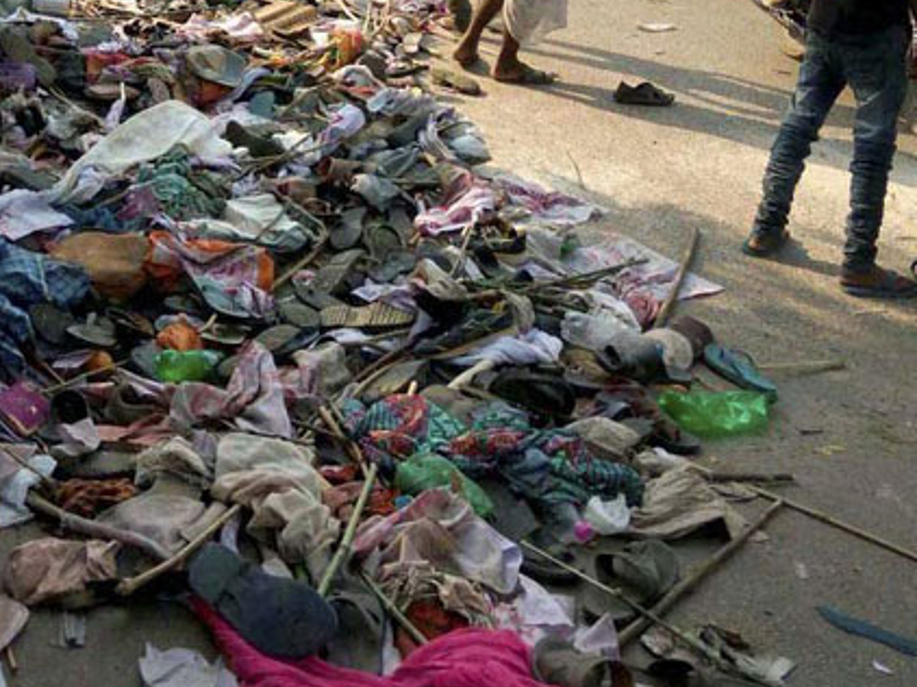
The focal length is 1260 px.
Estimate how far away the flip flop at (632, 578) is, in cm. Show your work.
Edge pixels: (589, 568), (681, 568)
Real size across the line of sight ≈ 23.9 cm
Size in the image = 681 - 589 = 92 px
Depth = focal length × real size / size in the image = 1260 × 23.9 / 92 = 327.3 cm
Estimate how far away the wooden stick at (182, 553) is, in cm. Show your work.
Edge pixels: (120, 596), (239, 511)
Real size across the line of sight ≈ 34.7 cm
Size in the image = √((239 - 120)² + (596 - 511)²) = 146 px
Depth = focal length × real size / size in the image = 1260 × 34.7 / 146 = 299.5 cm
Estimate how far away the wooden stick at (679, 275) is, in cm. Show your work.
Edge pixels: (701, 231), (659, 326)
Real size across the line of sight ≈ 40.3 cm
Size in the image = √((701 - 659)² + (326 - 231)²) = 104 px
Depth = focal length × real size / size in the image = 1260 × 40.3 / 104 = 488.2 cm
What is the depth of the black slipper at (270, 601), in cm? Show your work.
Edge pixels: (185, 573), (333, 640)
Real size across the line of sight ≈ 36.7 cm
Size in the image = √((333 - 185)² + (640 - 573)²) = 162 px
Depth = focal length × real size / size in the image = 1260 × 36.7 / 162 = 285.4 cm
